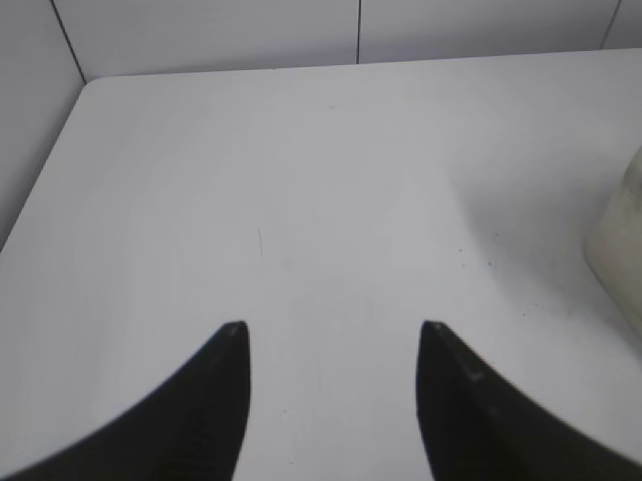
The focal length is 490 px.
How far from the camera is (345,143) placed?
0.577m

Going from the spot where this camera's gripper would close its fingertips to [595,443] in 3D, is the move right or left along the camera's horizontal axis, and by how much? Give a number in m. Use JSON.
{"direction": "right", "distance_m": 0.036}

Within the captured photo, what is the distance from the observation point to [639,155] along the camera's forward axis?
342 mm

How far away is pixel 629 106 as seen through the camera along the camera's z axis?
61.7 centimetres

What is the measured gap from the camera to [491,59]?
704mm

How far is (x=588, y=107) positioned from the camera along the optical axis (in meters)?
0.617

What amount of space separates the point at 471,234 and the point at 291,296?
0.605 ft

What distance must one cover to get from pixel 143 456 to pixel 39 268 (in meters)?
0.454

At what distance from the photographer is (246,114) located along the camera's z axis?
0.621 metres

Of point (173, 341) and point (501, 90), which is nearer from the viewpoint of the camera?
point (173, 341)

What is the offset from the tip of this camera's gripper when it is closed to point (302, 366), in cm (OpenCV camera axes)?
(-1.7, 7.5, 26.3)

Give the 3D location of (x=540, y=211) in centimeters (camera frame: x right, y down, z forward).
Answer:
(21.8, -1.2, 49.4)

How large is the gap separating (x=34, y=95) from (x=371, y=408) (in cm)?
51.4

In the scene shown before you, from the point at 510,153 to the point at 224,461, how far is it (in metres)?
0.531

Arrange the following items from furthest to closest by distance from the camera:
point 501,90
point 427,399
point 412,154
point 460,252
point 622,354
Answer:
point 501,90, point 412,154, point 460,252, point 622,354, point 427,399

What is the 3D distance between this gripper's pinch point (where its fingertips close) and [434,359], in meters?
0.029

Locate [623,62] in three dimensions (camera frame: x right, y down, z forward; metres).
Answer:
(0.420, -0.225, 0.691)

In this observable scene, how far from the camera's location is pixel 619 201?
361 mm

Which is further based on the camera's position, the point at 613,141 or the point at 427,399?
the point at 613,141

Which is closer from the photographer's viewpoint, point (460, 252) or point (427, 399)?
point (427, 399)

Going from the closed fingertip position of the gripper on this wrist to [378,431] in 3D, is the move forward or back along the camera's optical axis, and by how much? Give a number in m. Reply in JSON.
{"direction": "forward", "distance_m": 0.228}

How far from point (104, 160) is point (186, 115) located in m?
0.116

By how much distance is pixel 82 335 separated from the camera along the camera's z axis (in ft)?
1.331

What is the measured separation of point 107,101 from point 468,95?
0.468 metres

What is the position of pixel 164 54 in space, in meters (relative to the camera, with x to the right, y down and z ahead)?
(-0.219, -0.236, 0.692)

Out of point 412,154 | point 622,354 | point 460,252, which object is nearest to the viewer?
point 622,354

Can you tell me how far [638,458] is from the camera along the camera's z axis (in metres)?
0.333
